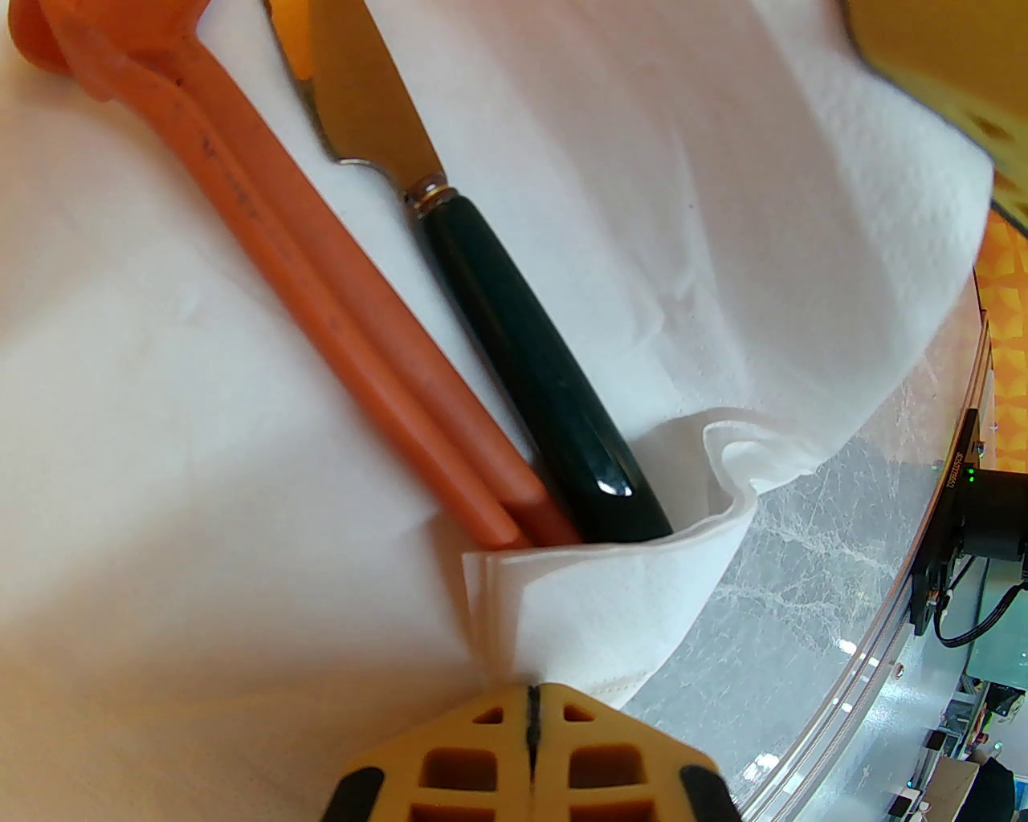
right or left: where does the dark handle at (612, 503) have to go to get to the slim knife at (348, 78)?
(A) right
(B) left
B
Looking at this image, is the dark handle at (612, 503) too wide for a gripper whose fingers open to 0.9 inches?
(A) No
(B) Yes
A
